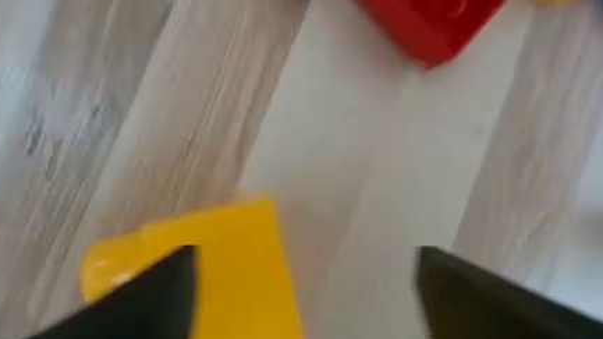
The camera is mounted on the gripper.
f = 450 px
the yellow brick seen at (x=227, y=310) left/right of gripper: Left
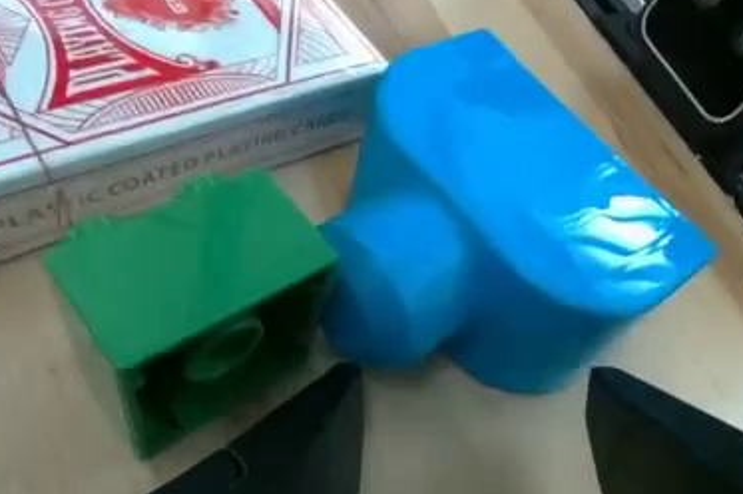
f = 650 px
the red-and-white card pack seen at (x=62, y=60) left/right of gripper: Left
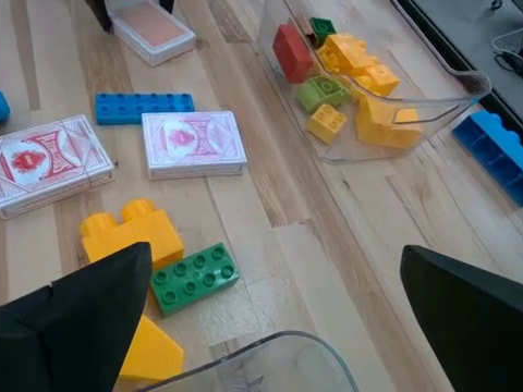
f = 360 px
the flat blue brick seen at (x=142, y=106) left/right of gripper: Left
